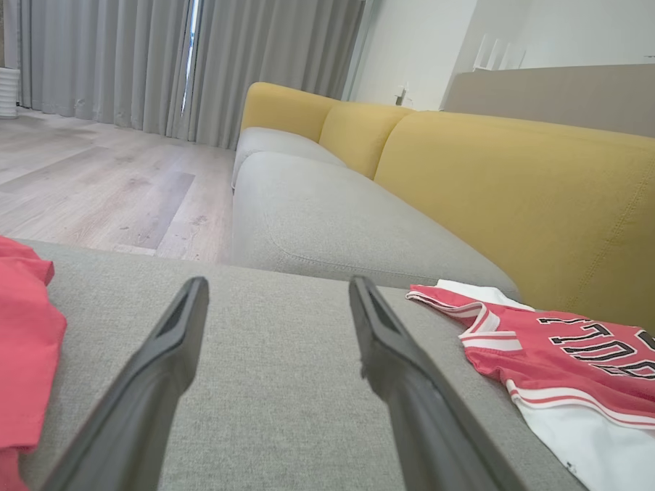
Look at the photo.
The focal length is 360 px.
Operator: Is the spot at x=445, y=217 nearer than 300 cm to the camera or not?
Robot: Yes
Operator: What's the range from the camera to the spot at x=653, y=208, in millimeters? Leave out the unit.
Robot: 685
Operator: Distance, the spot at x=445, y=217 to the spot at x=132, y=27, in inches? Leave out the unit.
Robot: 127.7
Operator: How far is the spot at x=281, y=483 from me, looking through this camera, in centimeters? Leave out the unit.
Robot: 18.2
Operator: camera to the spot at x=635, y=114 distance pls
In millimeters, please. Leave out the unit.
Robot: 1014
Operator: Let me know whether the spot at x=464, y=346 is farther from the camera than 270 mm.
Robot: Yes
